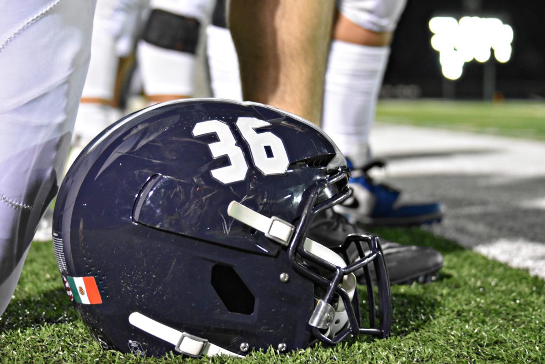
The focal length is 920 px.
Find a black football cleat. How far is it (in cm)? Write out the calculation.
Location: (392, 252)
Endpoints: (313, 223), (438, 274)
Apparent size = √((438 - 313)² + (274 - 223)²) = 135 px
True size ≈ 18.5 cm
Distance = focal length · true size / apparent size = 920 · 18.5 / 135 = 126.1 cm
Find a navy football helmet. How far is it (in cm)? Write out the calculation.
Location: (211, 235)
Endpoints: (56, 203), (386, 271)
Apparent size = √((386 - 56)² + (271 - 203)²) = 337 px
True size ≈ 36.1 cm
Distance = focal length · true size / apparent size = 920 · 36.1 / 337 = 98.6 cm
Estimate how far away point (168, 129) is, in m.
0.986
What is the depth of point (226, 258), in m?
0.972
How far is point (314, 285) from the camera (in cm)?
100.2
